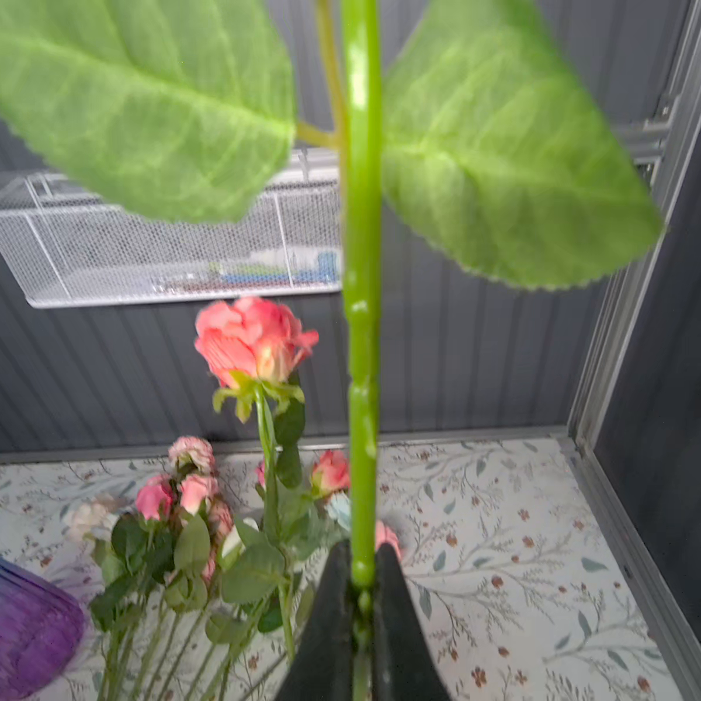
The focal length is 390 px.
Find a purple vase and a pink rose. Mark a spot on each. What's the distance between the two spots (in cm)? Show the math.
Purple vase: pixel (2, 619), depth: about 41.7 cm
Pink rose: pixel (254, 339), depth: about 25.2 cm
Difference in the image plane: about 42.0 cm
Depth difference = 41.7 - 25.2 = 16.5 cm
Total distance = sqrt(difference in the image plane^2 + depth difference^2) = sqrt(42.0^2 + 16.5^2) = 45.1 cm
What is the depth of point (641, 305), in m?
0.558
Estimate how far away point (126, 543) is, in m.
0.532
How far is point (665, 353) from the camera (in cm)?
51.2
